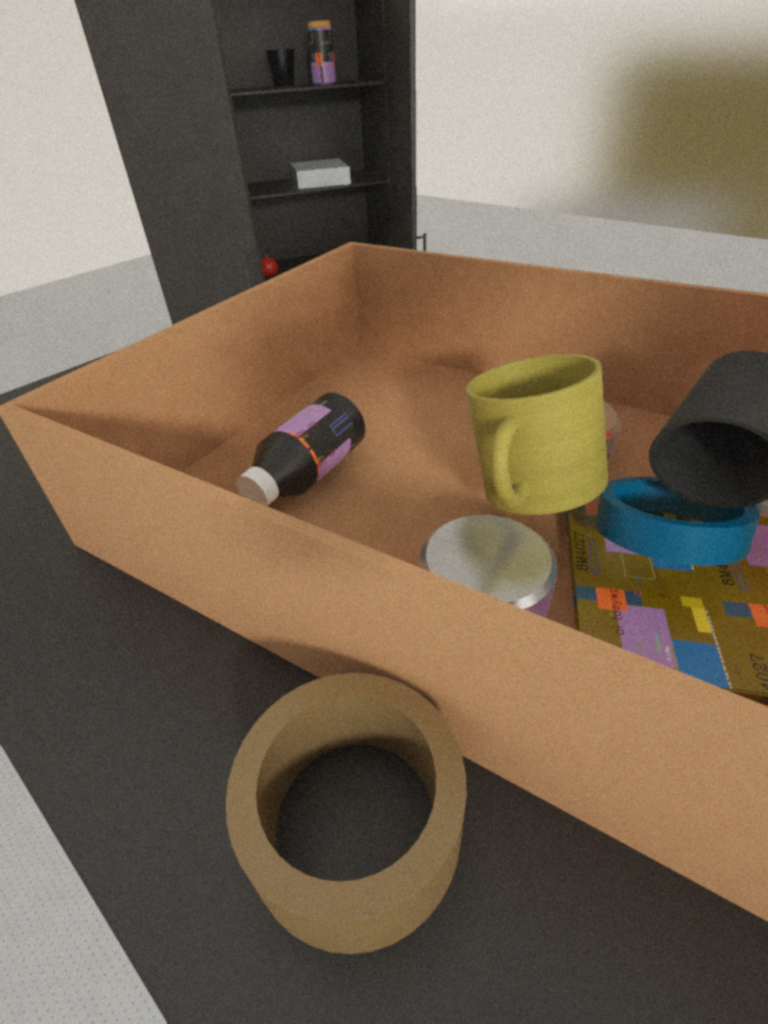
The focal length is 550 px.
In this picture, how far from the camera is the cup located at (719, 448)?
A: 364 millimeters
B: 166 millimeters
C: 246 millimeters
D: 540 millimeters
A
Where along the depth axis is the mug located at (543, 434), counting from the camera?
A: 2262 millimeters
B: 332 millimeters
C: 1193 millimeters
D: 629 millimeters
B
Let me know the depth of pixel (349, 426).
A: 851 millimeters
B: 457 millimeters
B
Nearer to camera: pixel (634, 327), or pixel (651, 501)?
A: pixel (634, 327)
B: pixel (651, 501)
B
What's the 3D distance the bottle located at (303, 449) to the mug located at (543, 434)?
A: 39 millimeters
B: 109 millimeters
C: 65 millimeters
D: 182 millimeters
D
I'd like to know which is nearer the camera: the bottle located at (303, 449) or pixel (391, 270).
A: the bottle located at (303, 449)
B: pixel (391, 270)
A
How far from the camera would you say pixel (186, 605) is?
A: 370 millimeters
B: 2458 millimeters
C: 1308 millimeters
D: 696 millimeters
A
